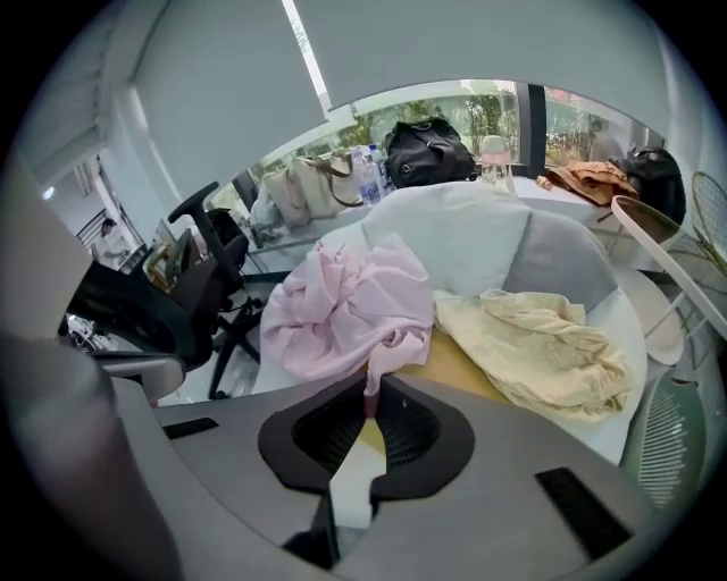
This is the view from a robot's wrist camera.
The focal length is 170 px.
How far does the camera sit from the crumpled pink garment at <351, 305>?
34.6 centimeters
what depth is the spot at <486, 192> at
36.4 centimeters
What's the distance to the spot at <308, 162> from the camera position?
55.2 centimeters
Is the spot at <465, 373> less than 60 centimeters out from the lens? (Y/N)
Y
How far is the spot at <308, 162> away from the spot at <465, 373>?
82.2 centimeters
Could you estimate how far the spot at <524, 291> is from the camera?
30.9 centimeters
